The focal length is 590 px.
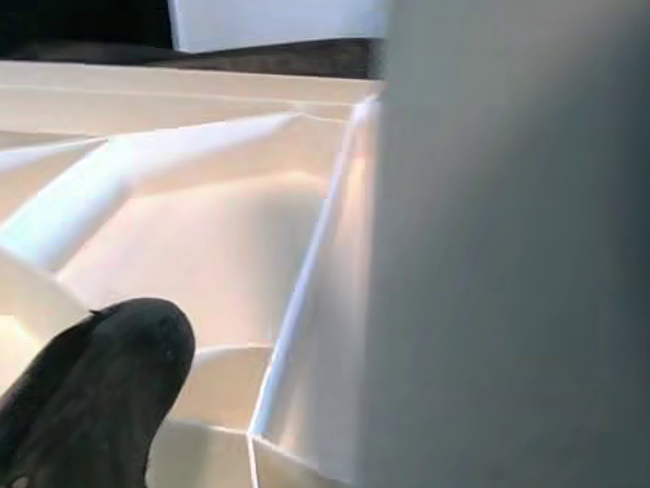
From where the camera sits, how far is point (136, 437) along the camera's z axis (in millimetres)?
74

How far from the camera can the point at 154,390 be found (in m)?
0.081

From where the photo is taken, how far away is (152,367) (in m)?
0.082

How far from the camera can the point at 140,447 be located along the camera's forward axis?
0.075m

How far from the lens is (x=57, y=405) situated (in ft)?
0.210

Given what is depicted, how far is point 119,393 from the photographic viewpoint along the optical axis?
73 millimetres

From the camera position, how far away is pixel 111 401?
70 mm

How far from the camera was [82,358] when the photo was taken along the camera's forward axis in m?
0.071
